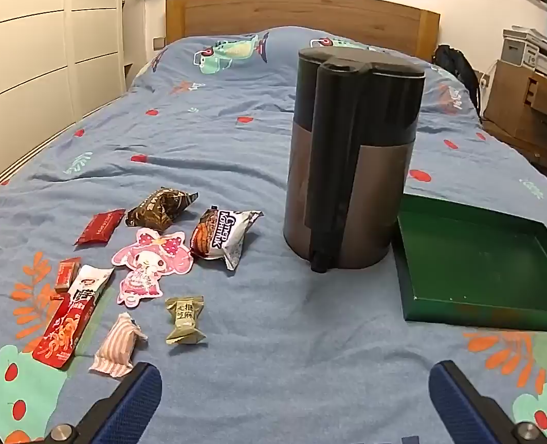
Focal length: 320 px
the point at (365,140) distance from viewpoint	27.9 cm
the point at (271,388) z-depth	23.4 cm
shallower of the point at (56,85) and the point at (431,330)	The point at (431,330)
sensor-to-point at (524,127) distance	130.9 cm
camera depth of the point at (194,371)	24.7 cm
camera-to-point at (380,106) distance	25.8 cm
